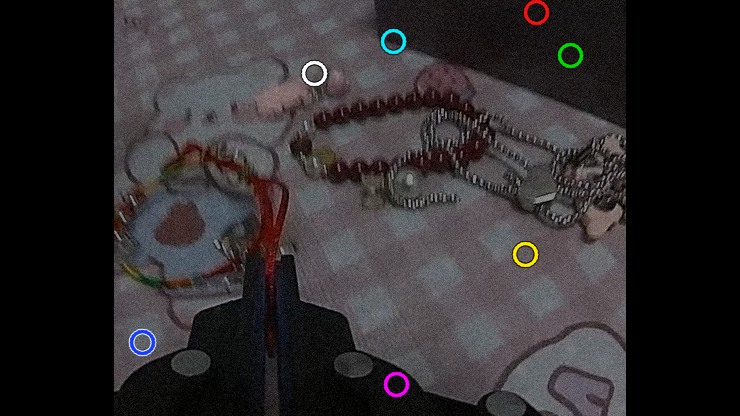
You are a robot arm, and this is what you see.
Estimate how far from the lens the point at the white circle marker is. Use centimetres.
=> about 21.6 cm
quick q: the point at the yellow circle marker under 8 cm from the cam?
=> no
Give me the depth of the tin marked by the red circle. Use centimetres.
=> about 16.6 cm
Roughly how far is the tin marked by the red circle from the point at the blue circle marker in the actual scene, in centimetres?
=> about 18.2 cm
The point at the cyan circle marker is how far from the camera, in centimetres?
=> about 22.2 cm
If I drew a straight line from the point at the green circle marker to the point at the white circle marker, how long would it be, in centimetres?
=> about 11.4 cm
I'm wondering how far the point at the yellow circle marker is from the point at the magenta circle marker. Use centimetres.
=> about 9.2 cm
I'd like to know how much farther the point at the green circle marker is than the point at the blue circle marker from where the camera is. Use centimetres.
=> about 2.7 cm
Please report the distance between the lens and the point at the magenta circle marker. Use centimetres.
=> about 7.7 cm
